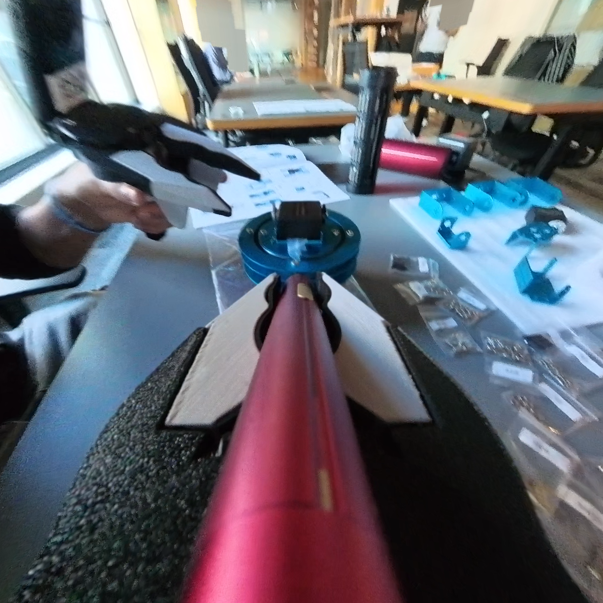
**How far back from the lens is the spot at pixel x=134, y=43? (Unit: inches)**
about 131 inches

**How far back from the lens is the spot at pixel x=435, y=216? (Unit: inches)**
about 16 inches

**How far back from the lens is the spot at pixel x=422, y=132? (Unit: inches)**
about 139 inches

**How far back from the lens is the spot at pixel x=581, y=231? (Unit: inches)**
about 15 inches

